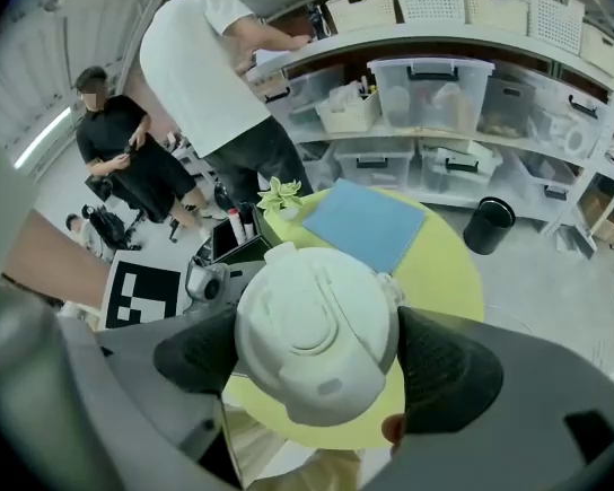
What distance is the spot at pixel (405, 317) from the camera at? Approx. 82 millimeters.
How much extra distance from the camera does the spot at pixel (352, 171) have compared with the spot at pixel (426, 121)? Approx. 433 millimeters.
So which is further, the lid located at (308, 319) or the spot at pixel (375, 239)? The spot at pixel (375, 239).
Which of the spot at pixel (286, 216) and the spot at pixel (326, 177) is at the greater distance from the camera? The spot at pixel (326, 177).
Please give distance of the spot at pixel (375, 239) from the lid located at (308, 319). Approx. 243 millimeters.
